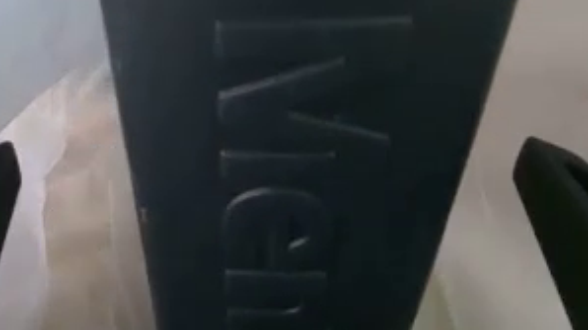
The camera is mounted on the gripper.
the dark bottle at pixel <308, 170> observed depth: 63 mm
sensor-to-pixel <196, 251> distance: 70 mm
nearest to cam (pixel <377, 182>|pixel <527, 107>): pixel <377, 182>
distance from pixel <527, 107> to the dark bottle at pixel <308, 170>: 117 mm
